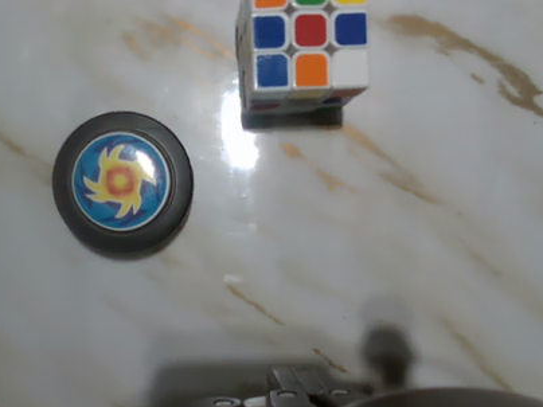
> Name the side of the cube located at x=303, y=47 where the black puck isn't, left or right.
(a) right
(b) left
a
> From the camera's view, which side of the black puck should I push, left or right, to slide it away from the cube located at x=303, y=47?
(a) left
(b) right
b
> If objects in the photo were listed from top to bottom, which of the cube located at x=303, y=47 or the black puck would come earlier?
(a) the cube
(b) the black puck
a
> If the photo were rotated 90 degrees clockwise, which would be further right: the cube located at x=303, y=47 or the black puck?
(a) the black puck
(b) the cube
b
